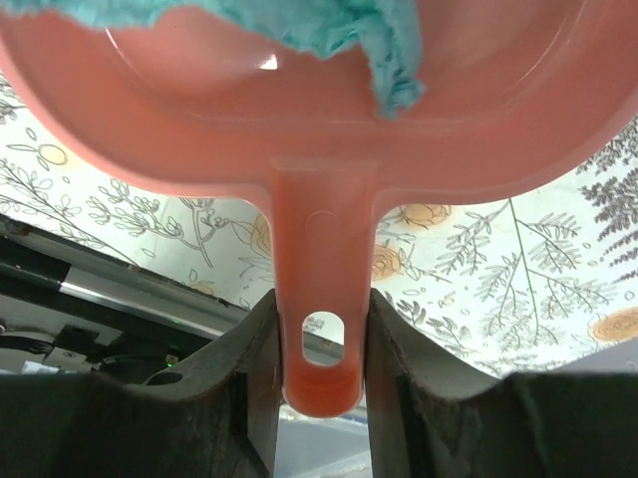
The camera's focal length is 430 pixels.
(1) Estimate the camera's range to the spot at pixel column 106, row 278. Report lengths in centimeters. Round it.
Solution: Approximately 22 cm
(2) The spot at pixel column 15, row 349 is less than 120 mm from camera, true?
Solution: No
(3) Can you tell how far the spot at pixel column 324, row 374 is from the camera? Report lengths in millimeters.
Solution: Approximately 130 mm
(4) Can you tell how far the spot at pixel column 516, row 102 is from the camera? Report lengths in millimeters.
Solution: Approximately 113 mm
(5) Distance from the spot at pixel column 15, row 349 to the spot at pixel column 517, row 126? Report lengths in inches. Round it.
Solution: Approximately 11 in
